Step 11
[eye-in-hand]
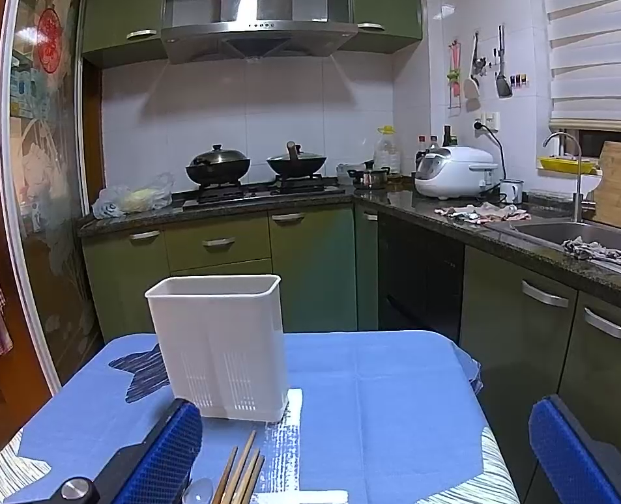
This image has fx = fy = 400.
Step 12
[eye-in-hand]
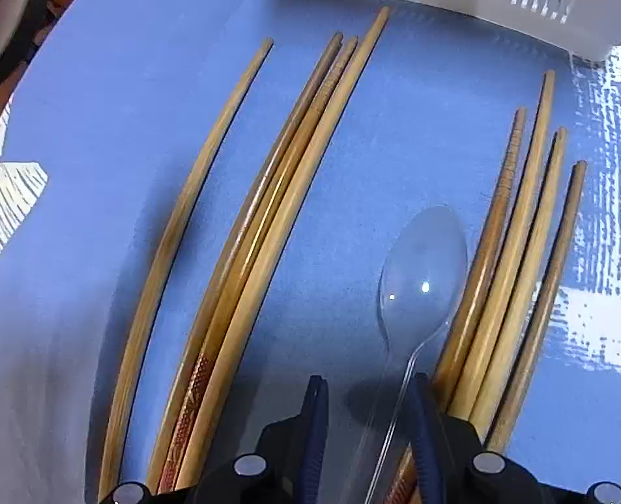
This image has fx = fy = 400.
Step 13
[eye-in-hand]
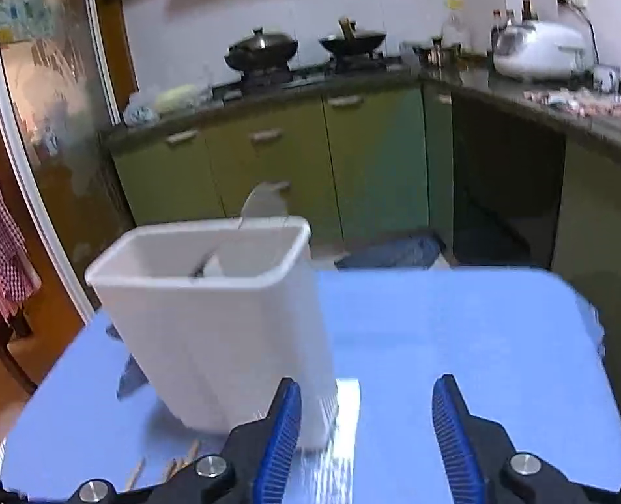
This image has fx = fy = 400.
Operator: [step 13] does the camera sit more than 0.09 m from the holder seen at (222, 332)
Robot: yes
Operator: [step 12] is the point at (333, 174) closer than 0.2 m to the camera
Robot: yes
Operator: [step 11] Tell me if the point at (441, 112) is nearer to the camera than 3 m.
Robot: yes
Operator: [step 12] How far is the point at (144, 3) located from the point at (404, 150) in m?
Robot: ~0.20 m
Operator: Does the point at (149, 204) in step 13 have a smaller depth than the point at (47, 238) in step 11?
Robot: no
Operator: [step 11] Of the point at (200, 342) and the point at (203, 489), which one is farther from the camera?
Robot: the point at (200, 342)
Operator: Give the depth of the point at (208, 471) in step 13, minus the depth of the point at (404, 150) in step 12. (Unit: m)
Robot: -0.07 m
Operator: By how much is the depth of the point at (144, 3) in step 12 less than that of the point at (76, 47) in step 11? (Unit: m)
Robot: 1.34 m
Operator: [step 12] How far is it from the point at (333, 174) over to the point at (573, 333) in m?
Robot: ~0.11 m
